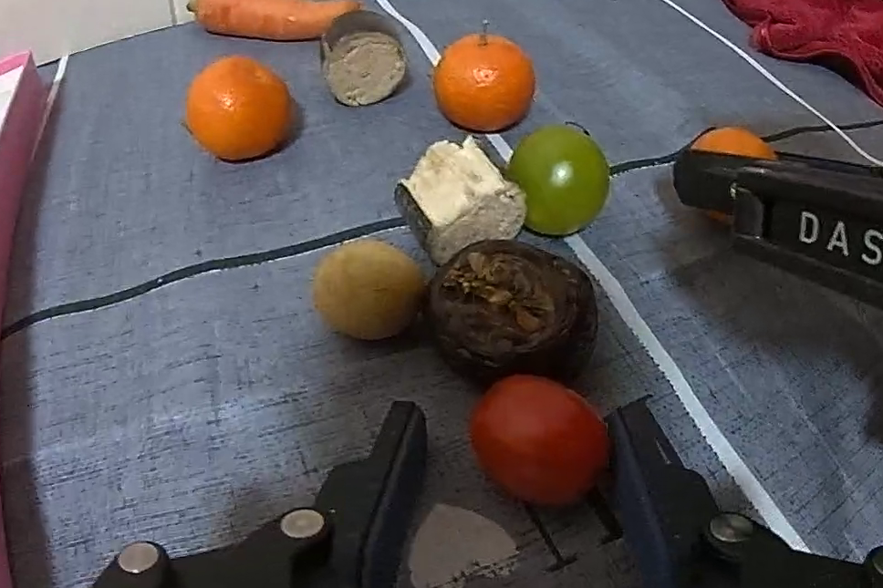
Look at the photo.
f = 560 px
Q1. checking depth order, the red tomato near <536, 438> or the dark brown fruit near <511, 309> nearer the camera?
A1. It looks like the red tomato is nearer.

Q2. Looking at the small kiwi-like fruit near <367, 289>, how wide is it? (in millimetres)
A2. Around 30mm across.

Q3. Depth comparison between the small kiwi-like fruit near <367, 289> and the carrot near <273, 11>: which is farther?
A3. The more distant is the carrot.

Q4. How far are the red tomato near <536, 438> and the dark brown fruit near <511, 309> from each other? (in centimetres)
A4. That's roughly 3.3cm.

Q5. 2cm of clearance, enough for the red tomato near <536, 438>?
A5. no

